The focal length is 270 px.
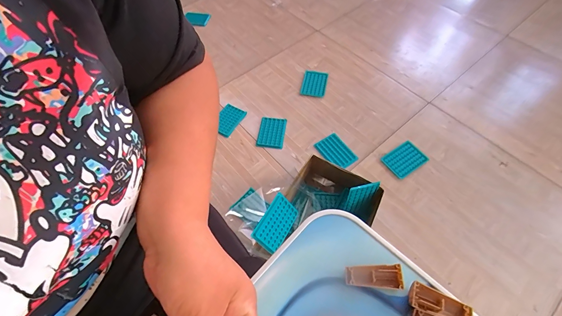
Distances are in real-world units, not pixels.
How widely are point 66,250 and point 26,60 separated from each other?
0.357 feet

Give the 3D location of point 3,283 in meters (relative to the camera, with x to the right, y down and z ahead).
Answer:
(-0.153, 0.069, 0.150)

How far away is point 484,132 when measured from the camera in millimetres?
991

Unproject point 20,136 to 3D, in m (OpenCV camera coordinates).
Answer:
(-0.138, -0.011, 0.145)

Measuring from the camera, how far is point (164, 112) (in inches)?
9.94

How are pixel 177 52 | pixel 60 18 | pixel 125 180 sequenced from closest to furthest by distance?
pixel 60 18 < pixel 125 180 < pixel 177 52

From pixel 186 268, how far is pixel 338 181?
2.173 feet

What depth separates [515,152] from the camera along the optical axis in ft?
3.107

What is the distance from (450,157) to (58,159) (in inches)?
41.89

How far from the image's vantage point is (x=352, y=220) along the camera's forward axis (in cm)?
27.8

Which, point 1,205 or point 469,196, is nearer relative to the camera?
point 1,205

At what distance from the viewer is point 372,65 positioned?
1.179 metres

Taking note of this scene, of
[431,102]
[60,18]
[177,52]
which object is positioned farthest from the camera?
[431,102]

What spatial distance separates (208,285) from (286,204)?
0.526 meters

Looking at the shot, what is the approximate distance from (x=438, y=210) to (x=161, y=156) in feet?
2.834

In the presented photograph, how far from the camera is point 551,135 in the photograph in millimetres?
973

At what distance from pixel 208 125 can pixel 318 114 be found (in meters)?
0.787

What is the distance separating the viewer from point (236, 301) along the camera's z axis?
20.4 centimetres

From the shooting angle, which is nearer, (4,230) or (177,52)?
(4,230)

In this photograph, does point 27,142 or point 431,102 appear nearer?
point 27,142

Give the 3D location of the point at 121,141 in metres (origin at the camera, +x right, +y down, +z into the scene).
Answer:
(-0.106, -0.011, 0.182)

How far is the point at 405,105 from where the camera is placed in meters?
1.049

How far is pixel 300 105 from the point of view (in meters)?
1.049
